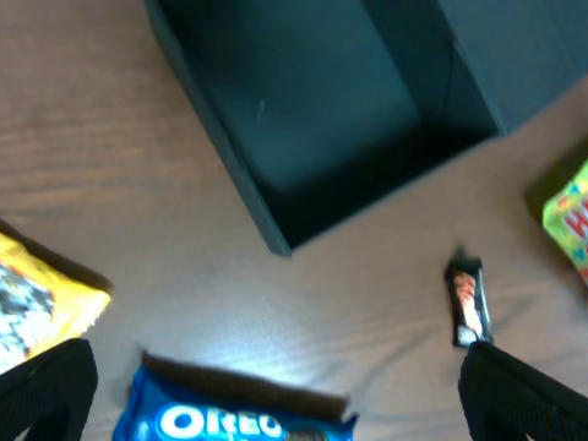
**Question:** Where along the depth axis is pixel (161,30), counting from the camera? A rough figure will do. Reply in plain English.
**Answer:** The camera's distance to pixel (161,30) comes out to 27 cm.

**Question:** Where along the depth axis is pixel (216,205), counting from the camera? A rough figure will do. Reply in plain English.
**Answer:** The camera's distance to pixel (216,205) comes out to 32 cm.

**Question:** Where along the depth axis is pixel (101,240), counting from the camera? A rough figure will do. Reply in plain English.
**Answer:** The camera's distance to pixel (101,240) comes out to 30 cm.

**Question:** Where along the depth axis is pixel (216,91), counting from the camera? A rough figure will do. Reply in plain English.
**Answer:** The camera's distance to pixel (216,91) comes out to 32 cm.

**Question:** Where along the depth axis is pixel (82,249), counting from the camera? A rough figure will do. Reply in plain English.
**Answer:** The camera's distance to pixel (82,249) comes out to 30 cm.

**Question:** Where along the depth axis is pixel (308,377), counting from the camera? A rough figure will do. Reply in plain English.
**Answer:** The camera's distance to pixel (308,377) comes out to 33 cm.

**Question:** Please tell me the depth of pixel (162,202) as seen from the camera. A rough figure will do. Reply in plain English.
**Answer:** The z-distance from the camera to pixel (162,202) is 31 cm.

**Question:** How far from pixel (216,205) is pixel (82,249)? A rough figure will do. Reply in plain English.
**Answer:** Pixel (82,249) and pixel (216,205) sit about 11 cm from each other.

